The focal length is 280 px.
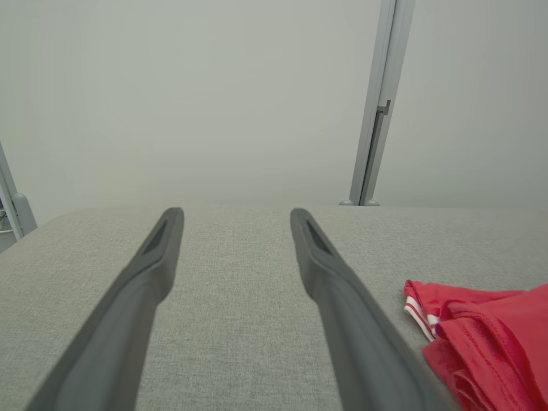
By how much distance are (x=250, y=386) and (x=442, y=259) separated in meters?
0.269

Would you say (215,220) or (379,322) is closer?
(379,322)

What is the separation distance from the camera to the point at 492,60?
2.166 ft

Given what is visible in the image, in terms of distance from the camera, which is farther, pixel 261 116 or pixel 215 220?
pixel 261 116

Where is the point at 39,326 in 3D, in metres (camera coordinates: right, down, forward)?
(-0.218, 0.114, 0.237)

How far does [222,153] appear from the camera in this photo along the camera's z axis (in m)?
0.742

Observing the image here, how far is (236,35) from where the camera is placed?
61.6 cm

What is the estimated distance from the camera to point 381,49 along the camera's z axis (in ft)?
2.112

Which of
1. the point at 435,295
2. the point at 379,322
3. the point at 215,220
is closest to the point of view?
the point at 379,322

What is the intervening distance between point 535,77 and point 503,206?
34.1 centimetres

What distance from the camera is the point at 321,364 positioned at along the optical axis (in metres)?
0.226

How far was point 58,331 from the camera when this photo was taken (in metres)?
0.234

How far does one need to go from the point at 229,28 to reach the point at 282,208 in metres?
0.443

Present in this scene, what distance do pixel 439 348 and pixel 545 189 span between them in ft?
2.858

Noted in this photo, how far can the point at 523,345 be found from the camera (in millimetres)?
199

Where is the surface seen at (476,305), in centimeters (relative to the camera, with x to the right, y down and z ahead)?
(15.7, 7.8, 23.3)

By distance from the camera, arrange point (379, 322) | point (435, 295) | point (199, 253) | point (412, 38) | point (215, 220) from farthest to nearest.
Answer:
point (412, 38) → point (215, 220) → point (199, 253) → point (435, 295) → point (379, 322)

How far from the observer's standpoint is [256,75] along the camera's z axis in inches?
25.82

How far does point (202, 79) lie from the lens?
2.152ft

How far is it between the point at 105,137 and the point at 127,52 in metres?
0.231

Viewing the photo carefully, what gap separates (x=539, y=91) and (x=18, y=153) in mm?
1392

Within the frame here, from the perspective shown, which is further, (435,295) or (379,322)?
(435,295)

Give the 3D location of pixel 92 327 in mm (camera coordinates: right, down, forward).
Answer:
(-39, 27, 57)
